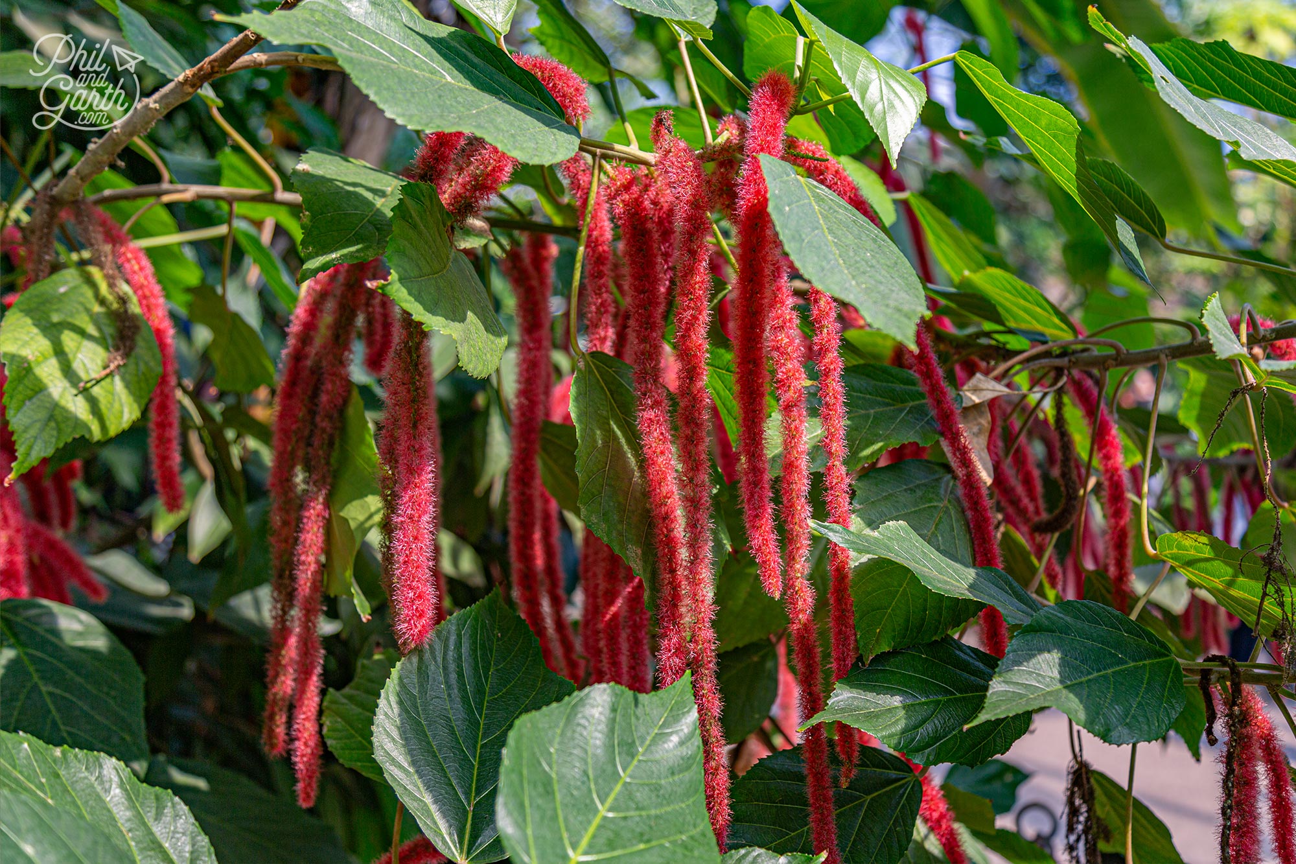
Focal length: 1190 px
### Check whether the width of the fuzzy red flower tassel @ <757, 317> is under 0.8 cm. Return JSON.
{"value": false}

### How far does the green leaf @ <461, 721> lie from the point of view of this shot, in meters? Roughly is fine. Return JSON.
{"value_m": 0.70}

